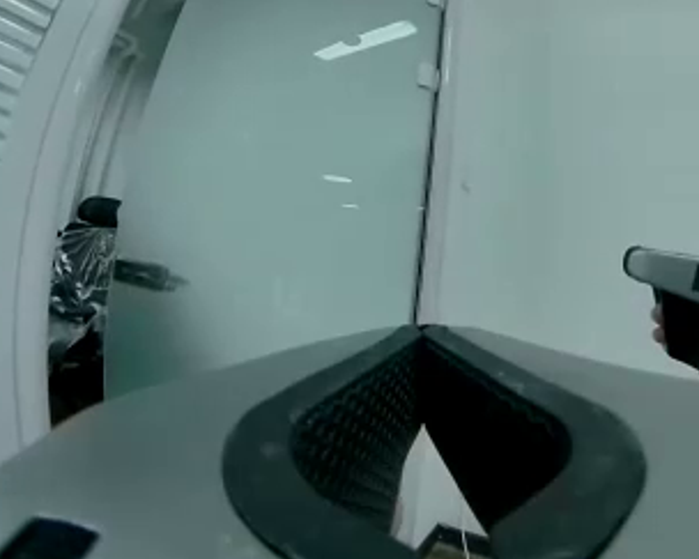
**Question:** Checking: how far is the spot at (589, 302) from the spot at (369, 221)?
(A) 72.9 centimeters (B) 43.0 centimeters (C) 123.6 centimeters
**Answer:** A

**Question:** Camera-wise, the spot at (369, 221) or the spot at (327, 17), which is closer?
(A) the spot at (369, 221) (B) the spot at (327, 17)
**Answer:** B

**Question:** What's the distance to the spot at (690, 217) from the camera position?
(A) 73.5 centimeters (B) 114.8 centimeters
**Answer:** A

**Question:** What's the straight distance from the spot at (523, 164) over to the spot at (433, 111)?
(A) 37.0 centimeters (B) 17.2 centimeters
**Answer:** A

**Question:** Work out how far the spot at (525, 5) is from the camera's viewpoint.
(A) 96.9 centimeters (B) 291.2 centimeters (C) 504.9 centimeters (D) 168.0 centimeters
**Answer:** A

